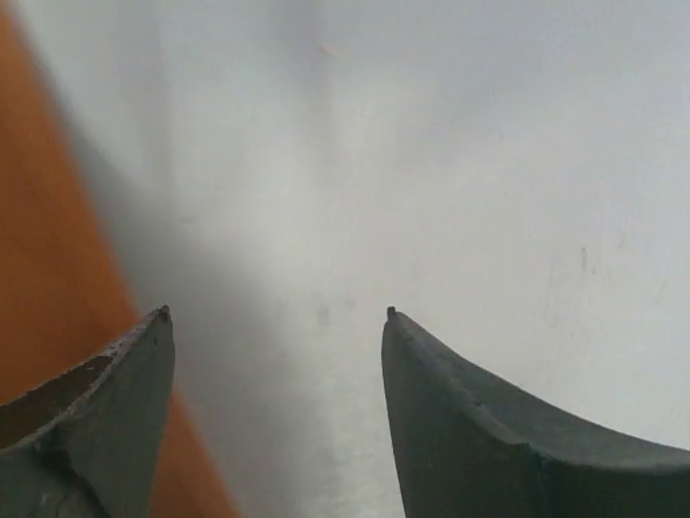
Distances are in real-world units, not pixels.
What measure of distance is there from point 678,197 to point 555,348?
6.8cm

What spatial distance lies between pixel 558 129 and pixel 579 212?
0.103 ft

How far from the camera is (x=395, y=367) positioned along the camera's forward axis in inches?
5.28

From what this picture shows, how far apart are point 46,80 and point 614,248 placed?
19.4 cm

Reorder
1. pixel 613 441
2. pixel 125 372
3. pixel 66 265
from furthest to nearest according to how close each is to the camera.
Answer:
pixel 66 265 → pixel 125 372 → pixel 613 441

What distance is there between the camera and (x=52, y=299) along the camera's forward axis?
0.173 meters

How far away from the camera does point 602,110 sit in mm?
193

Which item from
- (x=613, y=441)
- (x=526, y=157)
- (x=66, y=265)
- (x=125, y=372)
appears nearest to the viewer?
(x=613, y=441)

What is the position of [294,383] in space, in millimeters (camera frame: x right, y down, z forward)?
(-18, 44, 205)

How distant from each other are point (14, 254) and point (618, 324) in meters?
0.214

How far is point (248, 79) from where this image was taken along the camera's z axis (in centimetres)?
16.3

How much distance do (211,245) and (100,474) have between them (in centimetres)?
10.0

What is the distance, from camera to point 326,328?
0.200m

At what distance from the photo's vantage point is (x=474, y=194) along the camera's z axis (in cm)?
19.3

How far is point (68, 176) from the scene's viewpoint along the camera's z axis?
0.160m

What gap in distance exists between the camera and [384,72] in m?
0.171

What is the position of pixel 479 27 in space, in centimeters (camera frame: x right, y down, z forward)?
(3.9, -6.8, 17.3)

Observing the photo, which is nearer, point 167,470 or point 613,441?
point 613,441

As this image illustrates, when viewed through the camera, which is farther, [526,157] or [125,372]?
[526,157]

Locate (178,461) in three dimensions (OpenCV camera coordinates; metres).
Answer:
(-0.061, 0.074, 0.207)

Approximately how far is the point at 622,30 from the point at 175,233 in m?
0.150

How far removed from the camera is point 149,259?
0.175 m
